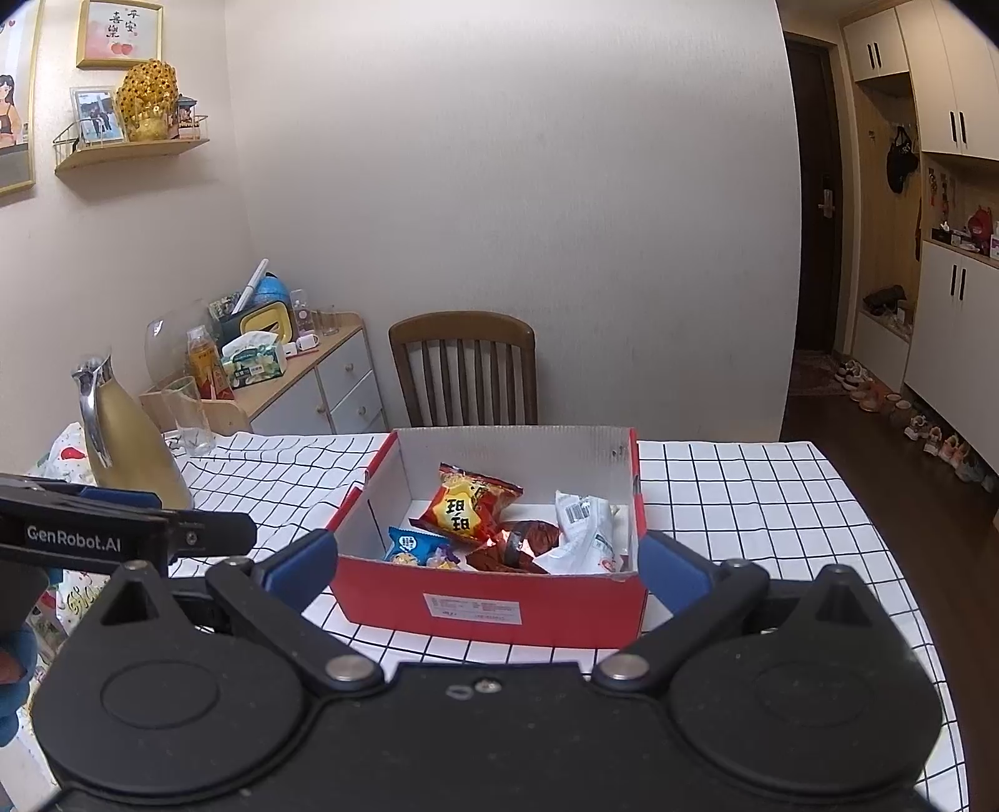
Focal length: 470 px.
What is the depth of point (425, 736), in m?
0.045
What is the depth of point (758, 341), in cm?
115.9
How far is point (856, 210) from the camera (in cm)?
192.8
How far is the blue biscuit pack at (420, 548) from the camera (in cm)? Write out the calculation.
True size ~ 6.6 cm
Edges: (391, 544), (452, 553)
Size in pixels = sqrt((452 - 391)**2 + (553 - 544)**2) = 62 px
Distance from the camera = focal length * true size / size in pixels = 470 * 6.6 / 62 = 50.0 cm
